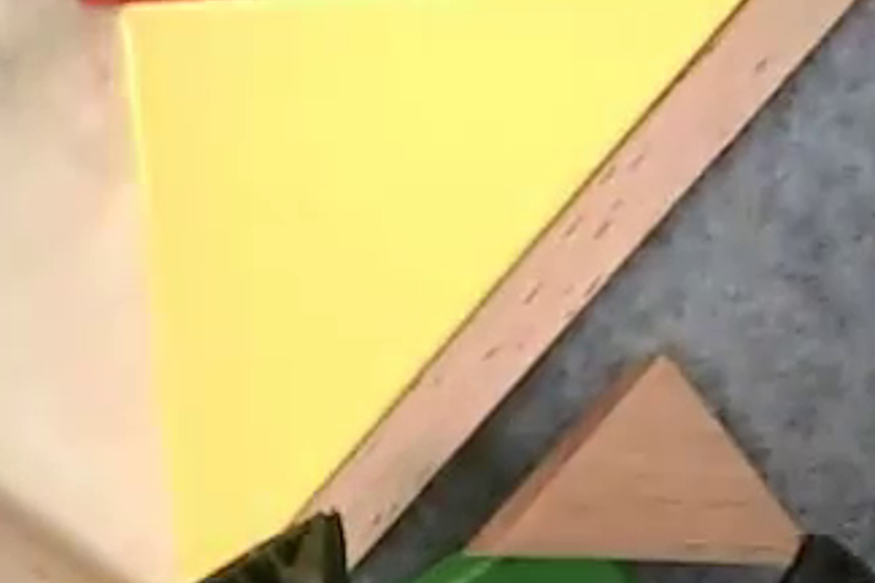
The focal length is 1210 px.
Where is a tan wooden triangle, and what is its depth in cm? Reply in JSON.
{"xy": [646, 481], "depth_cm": 13.6}
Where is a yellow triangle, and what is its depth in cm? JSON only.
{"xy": [357, 152], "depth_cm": 12.9}
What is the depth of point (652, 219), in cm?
13.6
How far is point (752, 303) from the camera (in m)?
0.151
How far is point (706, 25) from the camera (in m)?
0.132
